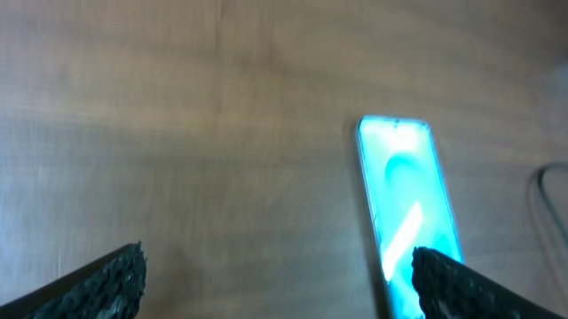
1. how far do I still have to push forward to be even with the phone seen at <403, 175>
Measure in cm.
about 10.6 centimetres
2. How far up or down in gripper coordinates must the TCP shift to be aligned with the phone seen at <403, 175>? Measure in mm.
down 27 millimetres
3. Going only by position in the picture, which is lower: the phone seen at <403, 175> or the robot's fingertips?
the robot's fingertips
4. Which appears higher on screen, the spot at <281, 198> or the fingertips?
the spot at <281, 198>
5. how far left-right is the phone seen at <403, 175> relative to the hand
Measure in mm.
right 84 millimetres
